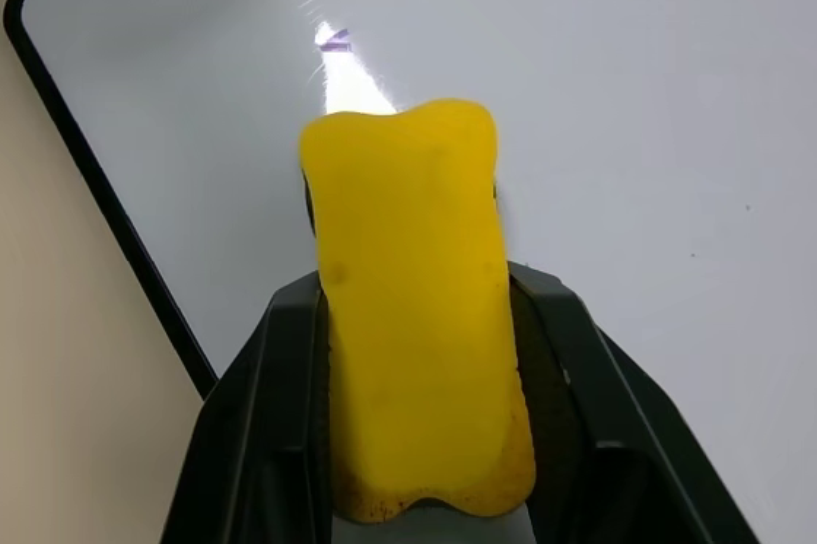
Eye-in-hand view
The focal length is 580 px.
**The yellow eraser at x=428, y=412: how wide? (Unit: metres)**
0.027 m.

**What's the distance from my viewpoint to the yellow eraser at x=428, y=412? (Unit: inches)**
3.1 in.

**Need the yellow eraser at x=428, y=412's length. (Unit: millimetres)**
59 mm.

